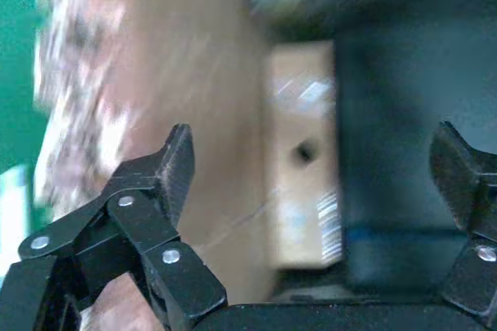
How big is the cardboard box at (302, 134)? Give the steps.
Physical size ≈ 18.2 cm
Edge pixels: (299, 44), (307, 268)
Size in the image = √((307 - 299)² + (268 - 44)²) = 224 px
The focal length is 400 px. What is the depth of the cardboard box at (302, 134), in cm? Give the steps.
Distance from the camera = focal length · physical size / size in the image = 400 · 18.2 / 224 = 32.5 cm
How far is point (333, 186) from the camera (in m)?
0.316
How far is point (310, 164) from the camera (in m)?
0.319
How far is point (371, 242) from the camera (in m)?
0.312
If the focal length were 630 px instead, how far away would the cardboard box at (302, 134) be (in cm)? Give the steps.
Distance from the camera = focal length · physical size / size in the image = 630 · 18.2 / 224 = 51.2 cm
